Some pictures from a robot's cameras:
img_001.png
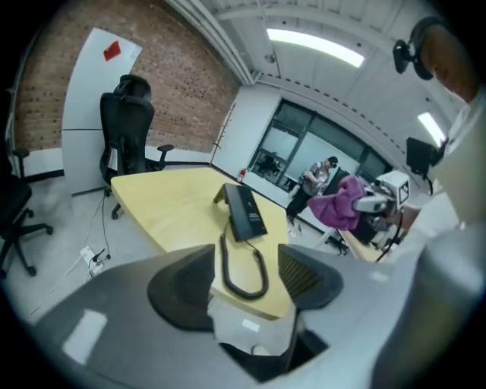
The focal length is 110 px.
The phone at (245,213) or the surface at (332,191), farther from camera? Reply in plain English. As for the phone at (245,213) and the surface at (332,191), the farther away is the surface at (332,191).
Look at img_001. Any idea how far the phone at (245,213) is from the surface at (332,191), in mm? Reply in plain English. Measured point to point, the phone at (245,213) and the surface at (332,191) are 998 mm apart.
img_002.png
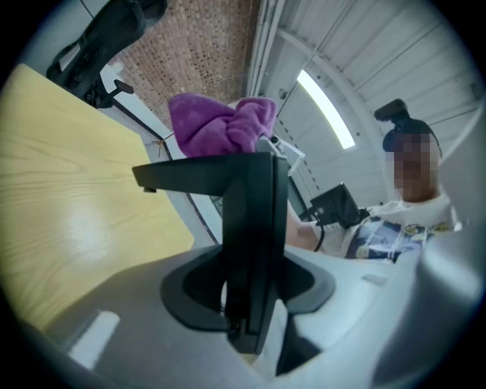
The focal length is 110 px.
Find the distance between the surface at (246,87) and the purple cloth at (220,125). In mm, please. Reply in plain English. A string stretched from the surface at (246,87) to the purple cloth at (220,125) would measure 3009 mm.
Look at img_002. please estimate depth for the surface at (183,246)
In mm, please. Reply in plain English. In camera coordinates, the surface at (183,246) has a depth of 388 mm.
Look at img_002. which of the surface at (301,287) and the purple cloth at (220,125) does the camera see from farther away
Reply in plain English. Of the surface at (301,287) and the purple cloth at (220,125), the more remote from the camera is the purple cloth at (220,125).
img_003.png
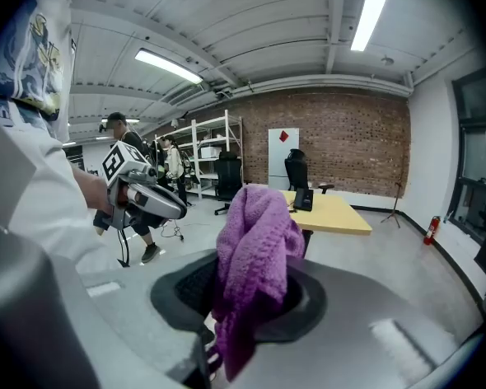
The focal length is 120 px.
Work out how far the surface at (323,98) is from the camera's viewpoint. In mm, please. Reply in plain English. The camera sees the surface at (323,98) at a depth of 1753 mm.
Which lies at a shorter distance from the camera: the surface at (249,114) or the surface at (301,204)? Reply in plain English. When the surface at (249,114) and the surface at (301,204) are compared by distance to the camera, the closer is the surface at (301,204).
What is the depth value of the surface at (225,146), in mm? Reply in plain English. The range from the camera to the surface at (225,146) is 2850 mm.
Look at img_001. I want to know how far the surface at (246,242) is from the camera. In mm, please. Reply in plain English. Looking through the camera, the surface at (246,242) is about 291 mm away.
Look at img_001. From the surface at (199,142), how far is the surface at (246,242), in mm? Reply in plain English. The surface at (246,242) lies at a distance from the surface at (199,142) of about 2599 mm.
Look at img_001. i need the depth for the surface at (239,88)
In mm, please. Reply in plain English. The surface at (239,88) sits 2275 mm from the camera.
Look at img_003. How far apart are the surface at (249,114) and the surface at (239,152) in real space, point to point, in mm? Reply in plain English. The distance of the surface at (249,114) from the surface at (239,152) is about 862 mm.
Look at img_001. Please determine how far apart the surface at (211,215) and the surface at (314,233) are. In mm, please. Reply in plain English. The distance separating the surface at (211,215) and the surface at (314,233) is roughly 2600 mm.
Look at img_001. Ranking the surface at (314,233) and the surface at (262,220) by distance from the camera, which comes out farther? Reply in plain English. Between the surface at (262,220) and the surface at (314,233), the one that lies farther from the camera is the surface at (314,233).
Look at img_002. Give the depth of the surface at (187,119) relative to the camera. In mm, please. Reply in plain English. The z-distance from the camera to the surface at (187,119) is 99 mm.
